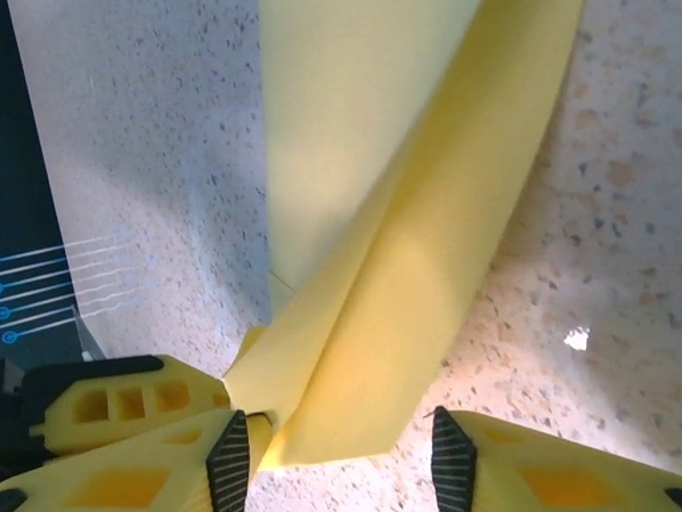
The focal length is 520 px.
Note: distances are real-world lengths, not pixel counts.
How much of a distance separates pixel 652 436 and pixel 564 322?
2.3 centimetres

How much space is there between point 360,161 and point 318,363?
0.196 feet

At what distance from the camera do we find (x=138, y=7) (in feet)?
0.775

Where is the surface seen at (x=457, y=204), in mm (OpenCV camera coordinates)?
(24, -11, 108)

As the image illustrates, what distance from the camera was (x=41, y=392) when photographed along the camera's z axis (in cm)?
15.0

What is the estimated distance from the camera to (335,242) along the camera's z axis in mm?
148

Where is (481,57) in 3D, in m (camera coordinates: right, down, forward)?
(0.026, -0.037, 0.096)

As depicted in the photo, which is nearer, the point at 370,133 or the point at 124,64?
the point at 370,133

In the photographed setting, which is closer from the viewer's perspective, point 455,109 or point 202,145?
point 455,109

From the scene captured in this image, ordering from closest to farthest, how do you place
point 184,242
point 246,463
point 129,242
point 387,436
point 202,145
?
point 246,463
point 387,436
point 202,145
point 184,242
point 129,242

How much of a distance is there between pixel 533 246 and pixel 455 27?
0.146ft

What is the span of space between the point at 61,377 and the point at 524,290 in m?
0.134

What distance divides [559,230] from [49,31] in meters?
0.466

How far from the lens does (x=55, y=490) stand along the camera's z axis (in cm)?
6.3

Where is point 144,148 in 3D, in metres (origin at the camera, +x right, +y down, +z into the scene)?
(-0.108, -0.059, 0.282)

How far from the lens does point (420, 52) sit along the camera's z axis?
10.8cm

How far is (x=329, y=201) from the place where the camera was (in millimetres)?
149

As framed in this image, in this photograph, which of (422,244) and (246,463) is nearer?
(246,463)

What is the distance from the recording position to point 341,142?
138mm

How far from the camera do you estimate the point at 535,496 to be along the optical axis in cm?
6.3

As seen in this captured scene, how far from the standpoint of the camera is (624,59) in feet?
0.253

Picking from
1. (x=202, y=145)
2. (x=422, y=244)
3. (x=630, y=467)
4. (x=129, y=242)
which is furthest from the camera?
(x=129, y=242)

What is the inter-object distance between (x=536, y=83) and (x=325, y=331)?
0.085 meters
